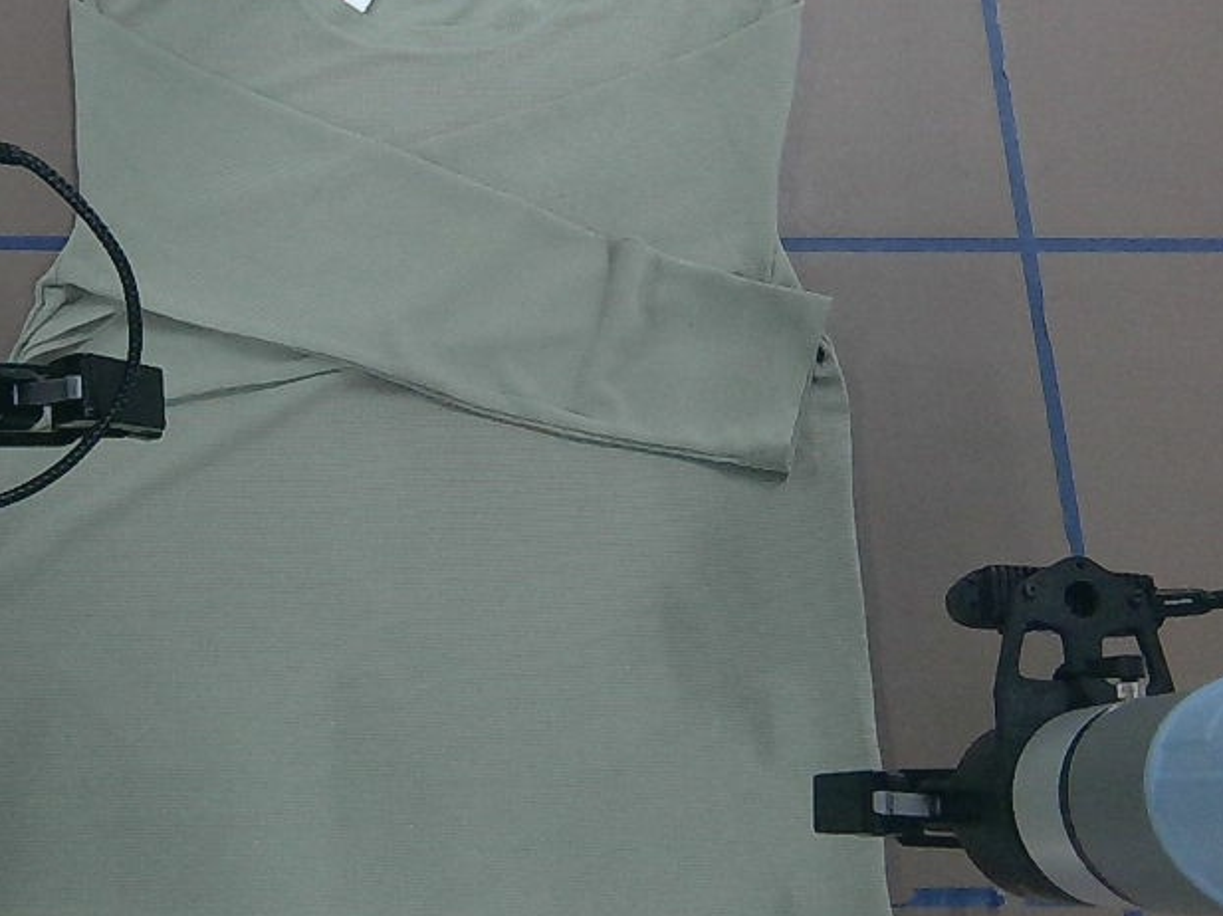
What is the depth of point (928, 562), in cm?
82.7
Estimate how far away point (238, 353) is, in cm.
86.1
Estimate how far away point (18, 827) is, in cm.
76.5
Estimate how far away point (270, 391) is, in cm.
85.5
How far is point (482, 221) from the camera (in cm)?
89.6
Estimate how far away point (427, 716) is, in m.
0.790
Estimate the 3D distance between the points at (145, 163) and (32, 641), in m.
0.316
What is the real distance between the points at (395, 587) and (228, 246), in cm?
24.8
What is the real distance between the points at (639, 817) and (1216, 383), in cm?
45.6
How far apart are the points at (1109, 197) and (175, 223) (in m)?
0.614
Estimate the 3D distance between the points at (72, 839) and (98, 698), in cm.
7.7
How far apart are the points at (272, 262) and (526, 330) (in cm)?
16.8
